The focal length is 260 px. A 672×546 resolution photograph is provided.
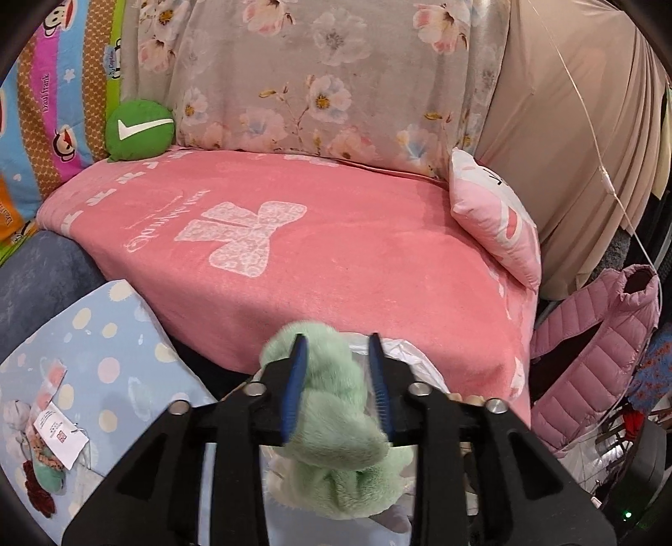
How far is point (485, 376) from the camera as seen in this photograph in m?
0.360

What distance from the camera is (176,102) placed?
0.788 metres

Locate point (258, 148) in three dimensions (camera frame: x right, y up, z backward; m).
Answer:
(-0.312, 0.491, -0.909)

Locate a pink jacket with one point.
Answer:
[597, 357]

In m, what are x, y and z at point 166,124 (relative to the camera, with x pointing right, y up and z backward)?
(-0.754, 0.656, -0.823)

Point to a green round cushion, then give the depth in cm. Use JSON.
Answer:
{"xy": [139, 130], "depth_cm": 73.4}

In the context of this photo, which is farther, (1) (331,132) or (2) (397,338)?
(1) (331,132)

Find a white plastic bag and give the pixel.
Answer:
(403, 357)

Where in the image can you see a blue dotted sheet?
(84,357)

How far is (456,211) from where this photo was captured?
526 millimetres

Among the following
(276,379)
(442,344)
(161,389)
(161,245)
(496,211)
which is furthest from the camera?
(496,211)

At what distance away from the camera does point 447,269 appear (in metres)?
0.493

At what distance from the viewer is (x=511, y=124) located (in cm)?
58.5

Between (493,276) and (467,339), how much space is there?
329 millimetres

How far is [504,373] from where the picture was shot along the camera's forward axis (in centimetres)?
34.8

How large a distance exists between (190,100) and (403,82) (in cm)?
82.5

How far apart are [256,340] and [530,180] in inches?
38.58

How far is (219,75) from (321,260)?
33.75 inches

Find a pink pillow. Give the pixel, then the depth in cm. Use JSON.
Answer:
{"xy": [496, 223], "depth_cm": 52.8}

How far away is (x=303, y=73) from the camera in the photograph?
66.9 centimetres

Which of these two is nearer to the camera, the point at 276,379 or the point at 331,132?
the point at 276,379

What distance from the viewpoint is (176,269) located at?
0.388 meters

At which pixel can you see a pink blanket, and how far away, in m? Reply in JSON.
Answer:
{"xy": [315, 252], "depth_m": 0.476}
